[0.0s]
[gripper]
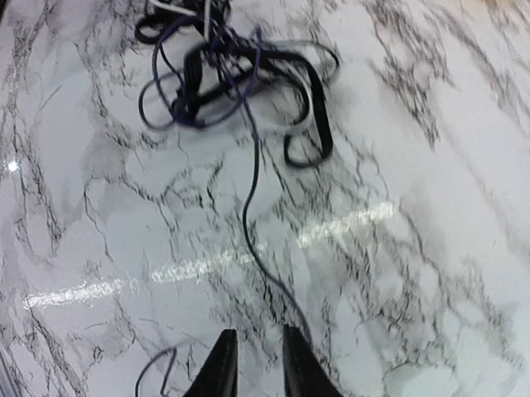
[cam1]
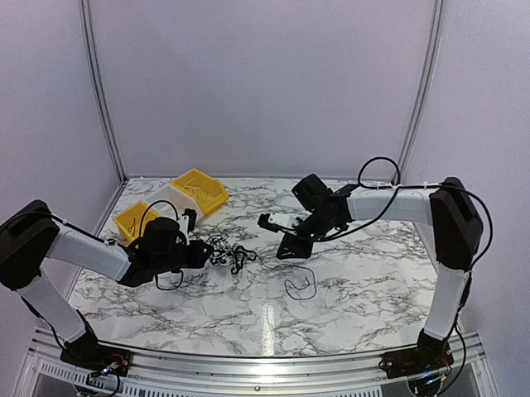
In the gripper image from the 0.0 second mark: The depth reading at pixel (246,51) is fifteen centimetres.
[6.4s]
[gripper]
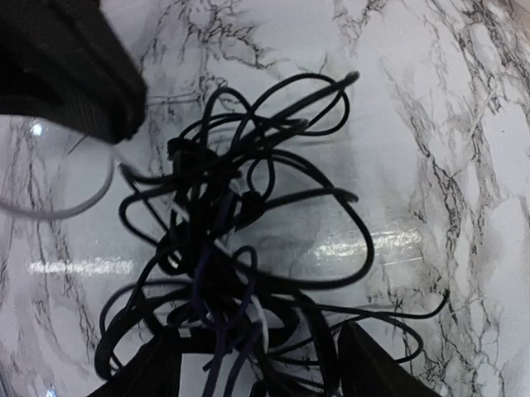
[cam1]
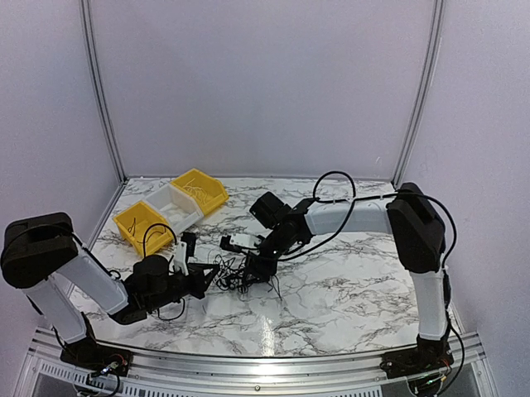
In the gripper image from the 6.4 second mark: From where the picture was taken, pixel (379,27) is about thirteen centimetres away.
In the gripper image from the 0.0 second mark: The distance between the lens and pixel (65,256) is seventeen centimetres.
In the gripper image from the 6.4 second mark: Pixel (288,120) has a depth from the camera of thirteen centimetres.
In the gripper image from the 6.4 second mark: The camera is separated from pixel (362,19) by thirteen centimetres.
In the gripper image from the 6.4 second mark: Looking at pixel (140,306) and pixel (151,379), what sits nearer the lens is pixel (151,379).
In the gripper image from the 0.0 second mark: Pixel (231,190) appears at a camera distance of sixteen centimetres.
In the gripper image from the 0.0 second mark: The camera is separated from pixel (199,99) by sixteen centimetres.
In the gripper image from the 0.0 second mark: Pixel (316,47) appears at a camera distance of seventeen centimetres.
